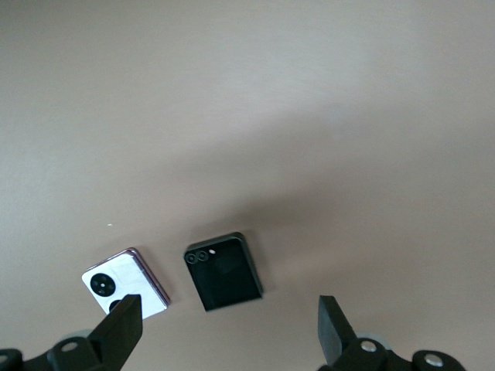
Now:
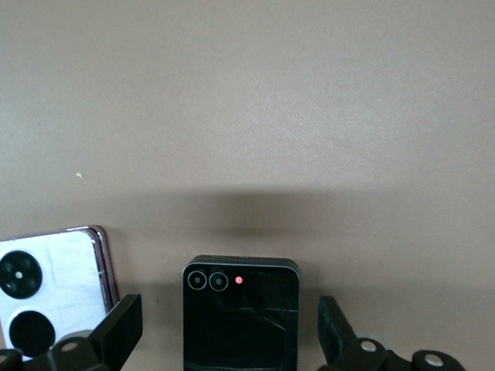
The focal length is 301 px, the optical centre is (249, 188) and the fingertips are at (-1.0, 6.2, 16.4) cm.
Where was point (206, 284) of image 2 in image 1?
[197, 259]
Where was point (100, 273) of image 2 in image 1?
[142, 271]
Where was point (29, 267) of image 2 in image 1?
[106, 280]
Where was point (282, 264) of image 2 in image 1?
[231, 237]
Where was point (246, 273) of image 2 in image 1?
[215, 247]
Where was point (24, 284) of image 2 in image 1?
[107, 288]
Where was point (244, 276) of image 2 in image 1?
[215, 248]
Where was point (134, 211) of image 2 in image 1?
[147, 234]
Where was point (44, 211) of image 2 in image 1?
[100, 249]
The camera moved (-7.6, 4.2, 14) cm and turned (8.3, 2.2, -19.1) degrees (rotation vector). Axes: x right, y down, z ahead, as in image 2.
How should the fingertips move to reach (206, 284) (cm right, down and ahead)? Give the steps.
Same point in image 1: (197, 259)
Lens distortion: small
Corrected for the turn = (197, 259) rotated by (-8.3, -2.2, 19.1) degrees = (154, 283)
Shift in x = 154 - 206 = -52 px
Pixels from centre = 154 - 249 = -95 px
Depth = (focal length * move right - pixels from centre * move ahead) / shift = (301 * (-7.6) - (-95) * 14) / (-52) = (-2287.6 - (-1330)) / (-52) = -957.6 / (-52) = 18.4 cm
Right of the camera = (x - centre x) * depth / focal length = (206 - 249) * 18.4 / 301 = -2.6 cm
Down from the camera = (y - centre y) * depth / focal length = (284 - 188) * 18.4 / 301 = 5.9 cm
Offset = (right, down, depth) - fingertips = (-2.6, 5.9, 18.4) - (-1.0, 6.2, 16.4) = (-1.6, -0.3, 2.0) cm
Between the fingers? no
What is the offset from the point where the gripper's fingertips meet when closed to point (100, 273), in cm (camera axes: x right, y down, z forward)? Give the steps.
Same point in image 1: (142, 271)
Lens distortion: small
Corrected for the turn = (142, 271) rotated by (-8.3, -2.2, 19.1) degrees = (94, 276)
Shift in x = 94 - 100 = -6 px, too small to triangulate
Depth by eye ~ 18.9 cm
Right of the camera ~ -9.5 cm
Down from the camera ~ 5.4 cm
Offset = (right, down, depth) - fingertips = (-9.5, 5.4, 18.9) - (-1.0, 6.2, 16.4) = (-8.5, -0.8, 2.5) cm
Between the fingers? no
